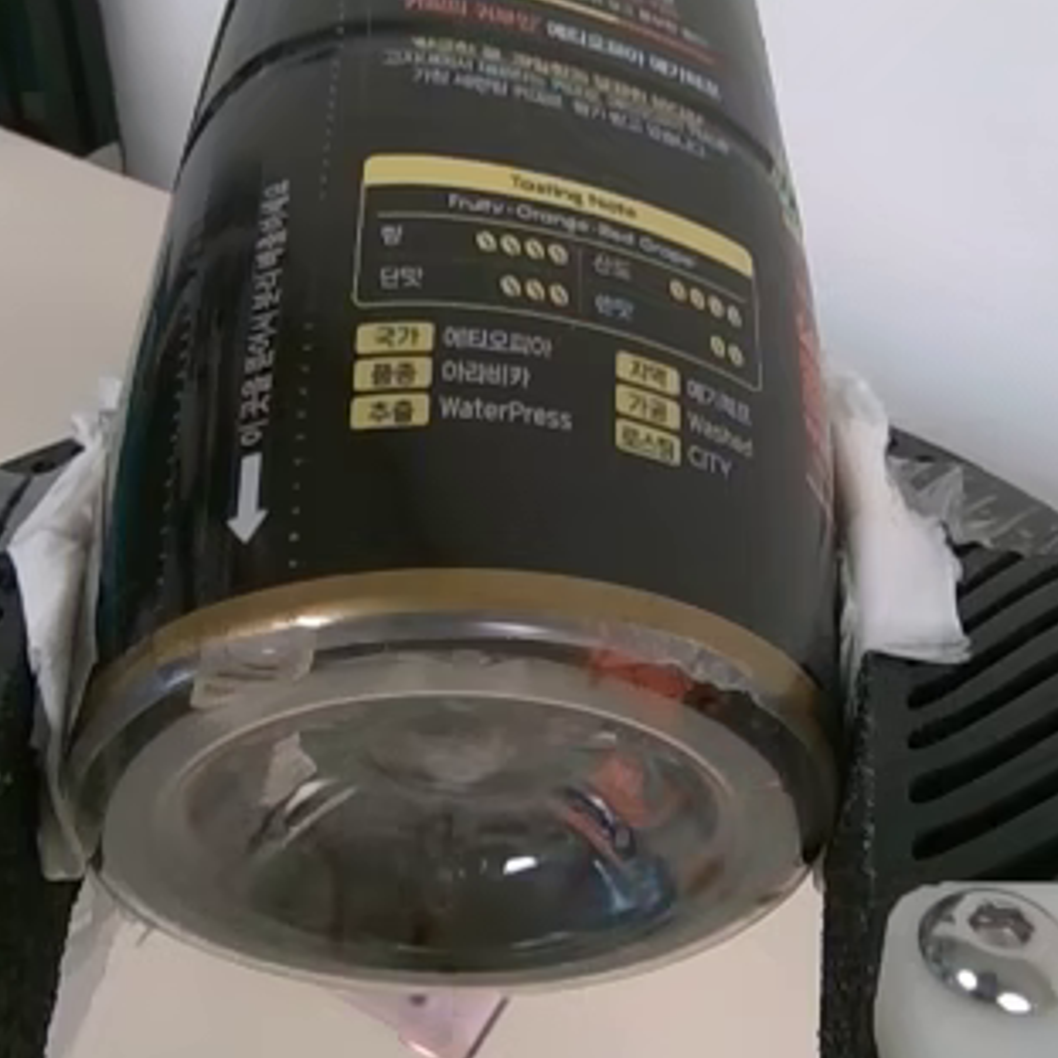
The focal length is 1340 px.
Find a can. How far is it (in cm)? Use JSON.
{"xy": [467, 627], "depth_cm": 8.1}
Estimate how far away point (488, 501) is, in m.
0.085
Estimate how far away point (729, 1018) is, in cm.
32.3
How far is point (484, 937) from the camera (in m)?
0.108
